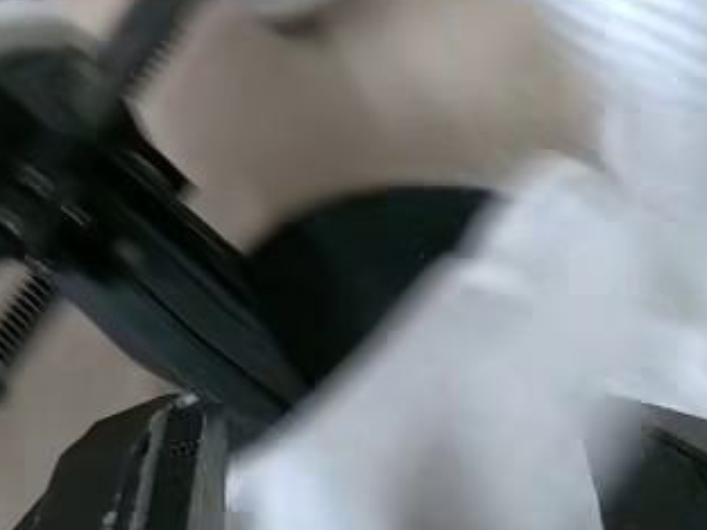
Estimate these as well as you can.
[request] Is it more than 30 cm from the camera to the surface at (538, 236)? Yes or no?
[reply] no
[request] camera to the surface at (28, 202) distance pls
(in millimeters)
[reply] 177 mm
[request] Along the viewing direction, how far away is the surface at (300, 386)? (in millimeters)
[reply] 175 mm
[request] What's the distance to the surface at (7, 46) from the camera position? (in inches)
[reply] 7.3 in
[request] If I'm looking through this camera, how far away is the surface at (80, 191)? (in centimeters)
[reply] 18.5 cm
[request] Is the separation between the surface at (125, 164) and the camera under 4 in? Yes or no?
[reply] no
